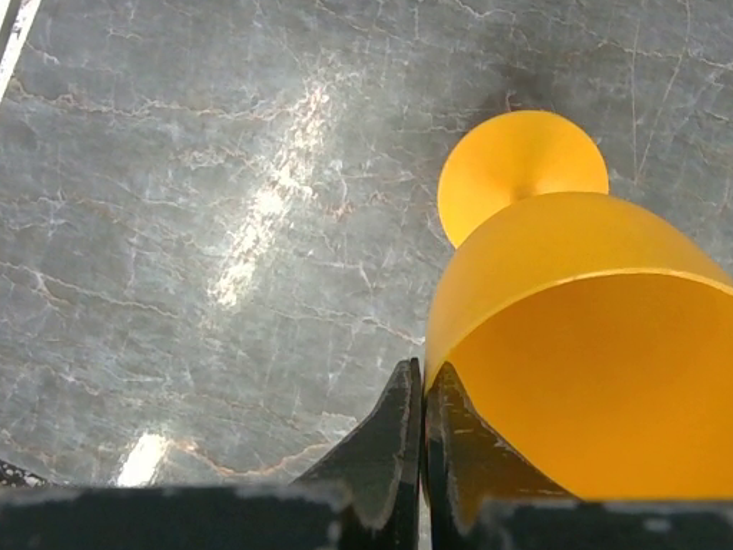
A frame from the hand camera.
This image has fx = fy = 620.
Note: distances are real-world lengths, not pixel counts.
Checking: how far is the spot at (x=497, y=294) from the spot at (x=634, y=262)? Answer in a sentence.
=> From the spot at (x=497, y=294) to the spot at (x=634, y=262) it is 26 mm.
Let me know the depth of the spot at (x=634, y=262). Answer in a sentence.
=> Looking through the camera, the spot at (x=634, y=262) is about 110 mm away.
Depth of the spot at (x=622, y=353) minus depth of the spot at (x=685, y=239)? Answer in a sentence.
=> From the camera, the spot at (x=622, y=353) is more distant than the spot at (x=685, y=239) by 41 mm.
